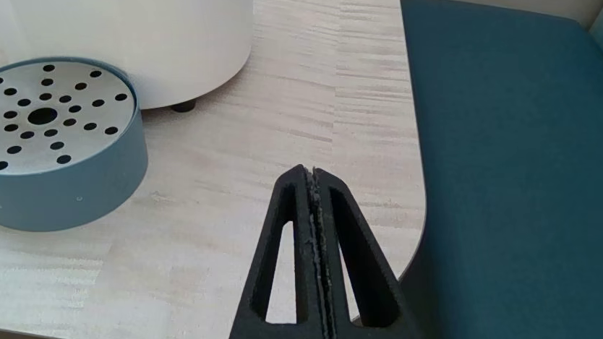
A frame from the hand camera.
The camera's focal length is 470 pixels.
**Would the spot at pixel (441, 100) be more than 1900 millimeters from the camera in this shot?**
No

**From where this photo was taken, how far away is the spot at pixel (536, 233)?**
About 63.9 centimeters

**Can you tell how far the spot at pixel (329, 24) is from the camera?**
About 51.3 centimeters

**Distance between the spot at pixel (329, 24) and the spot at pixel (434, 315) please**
About 35.2 centimeters

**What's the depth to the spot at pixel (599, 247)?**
About 63.7 centimeters

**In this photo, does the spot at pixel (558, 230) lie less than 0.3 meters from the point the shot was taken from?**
No

